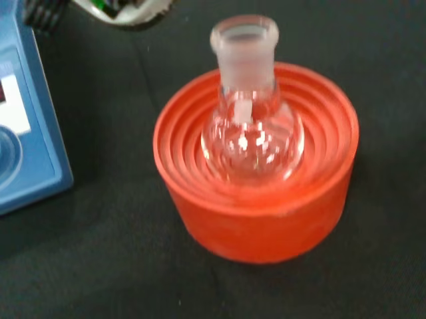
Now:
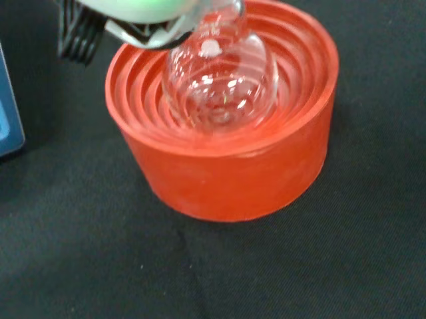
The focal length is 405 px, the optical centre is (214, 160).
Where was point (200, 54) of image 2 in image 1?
[237, 121]
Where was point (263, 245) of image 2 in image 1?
[288, 287]
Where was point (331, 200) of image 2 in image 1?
[349, 246]
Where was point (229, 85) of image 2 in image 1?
[262, 149]
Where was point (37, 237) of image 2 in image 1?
[86, 271]
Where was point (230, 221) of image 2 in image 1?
[258, 263]
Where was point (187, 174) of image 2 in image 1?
[224, 226]
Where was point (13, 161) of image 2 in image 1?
[62, 198]
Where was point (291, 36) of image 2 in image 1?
[316, 99]
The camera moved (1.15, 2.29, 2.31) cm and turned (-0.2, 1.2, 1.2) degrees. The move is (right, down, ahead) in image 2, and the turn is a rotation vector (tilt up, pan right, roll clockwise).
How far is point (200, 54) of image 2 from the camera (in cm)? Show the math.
Match in image 1: (237, 121)
Lens distortion: small
Corrected for the turn = (237, 121) rotated by (0.2, -1.2, -1.2) degrees = (228, 119)
Disparity in y = 119 − 54 = 65 px
Pixels from centre = 119 − 160 = -41 px
Depth = (focal length × move down − pixels from centre × move ahead) / disparity = (405 × 2.29 − (-41) × 2.31) / 65 = (927.45 − (-94.71)) / 65 = 1022.16 / 65 = 15.7 cm
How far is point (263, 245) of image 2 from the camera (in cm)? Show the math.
Match in image 1: (288, 287)
Lens distortion: small
Corrected for the turn = (288, 287) rotated by (0.2, -1.2, -1.2) degrees = (282, 284)
Disparity in y = 284 − 245 = 39 px
Pixels from centre = 284 − 160 = 124 px
Depth = (focal length × move down − pixels from centre × move ahead) / disparity = (405 × 2.29 − 124 × 2.31) / 39 = (927.45 − 286.44) / 39 = 641.01 / 39 = 16.4 cm
